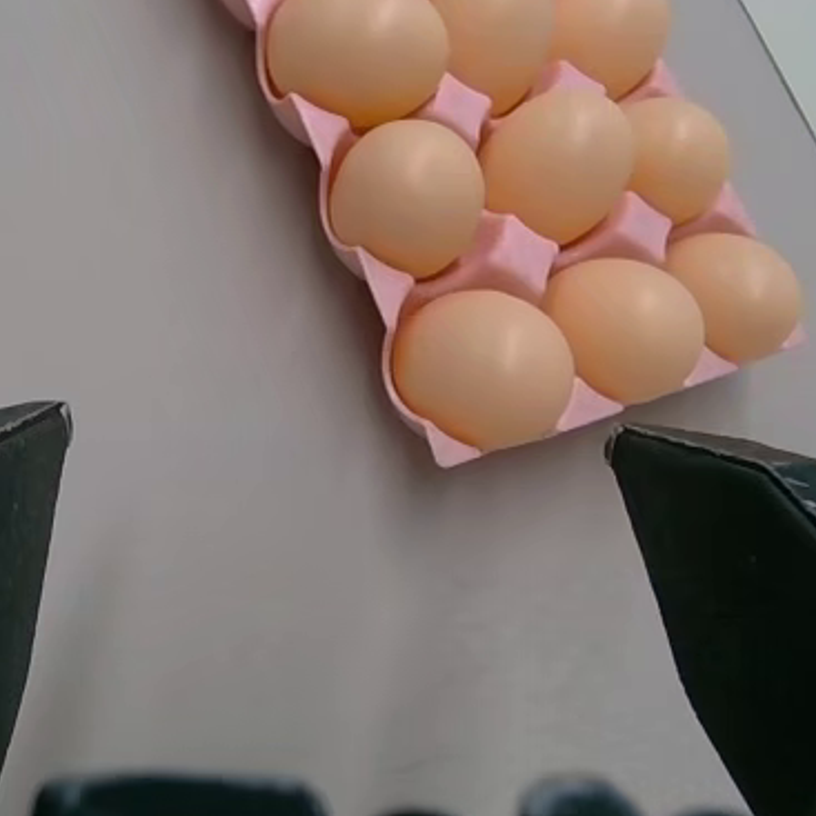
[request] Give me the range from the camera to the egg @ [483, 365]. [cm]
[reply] 20.1cm, roughly.
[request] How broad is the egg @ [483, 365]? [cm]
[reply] Maybe 4.2cm.
